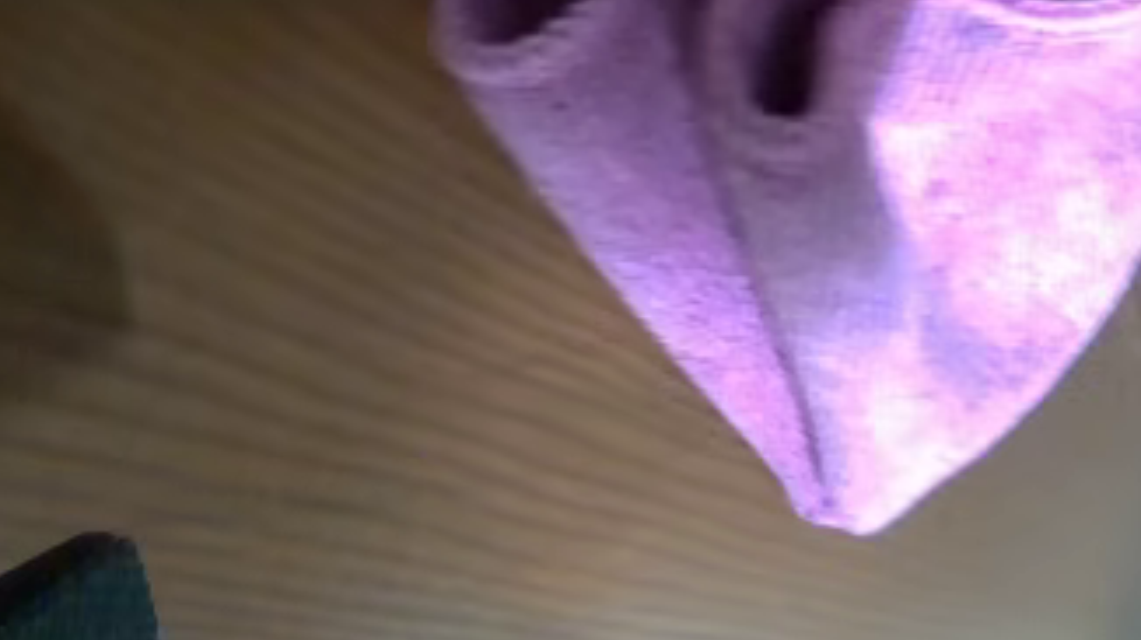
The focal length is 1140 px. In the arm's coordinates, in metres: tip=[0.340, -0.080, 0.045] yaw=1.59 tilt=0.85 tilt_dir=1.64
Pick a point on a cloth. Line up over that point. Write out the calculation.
Cloth: pixel (873, 12)
Going straight down, the gripper lands at: (281, 351)
Offset right in the image ≈ 0.049 m
Offset up in the image ≈ 0.038 m
Image right, in the arm's axes = (cos(yaw), sin(yaw)) = (cos(1.59), sin(1.59)) = (-0.019, 1.000)
Image up, in the arm's axes = (-sin(yaw), cos(yaw)) = (-1.000, -0.019)
Move = offset right × image right + offset up × image up = 0.049 × (-0.019, 1.000) + 0.038 × (-1.000, -0.019) = (-0.039, 0.048) m
Goal = tip + move = (0.340, -0.080) + (-0.039, 0.048) = (0.301, -0.032) m
Distance to move = √((-0.039)² + 0.048²) = 0.062 m
Already lined up (within 0.02 m)? 0.062 ≥ 0.02, so no
